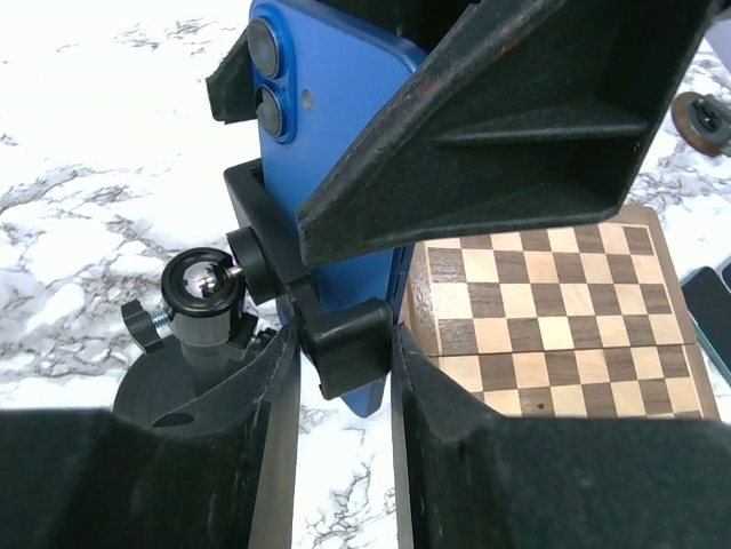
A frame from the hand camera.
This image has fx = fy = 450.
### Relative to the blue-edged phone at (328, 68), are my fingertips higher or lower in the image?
lower

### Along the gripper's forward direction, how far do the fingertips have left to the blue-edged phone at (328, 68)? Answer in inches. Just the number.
1

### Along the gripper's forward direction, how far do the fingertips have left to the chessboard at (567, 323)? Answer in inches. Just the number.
5

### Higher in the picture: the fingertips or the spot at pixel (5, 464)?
the fingertips

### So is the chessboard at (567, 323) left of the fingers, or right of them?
right

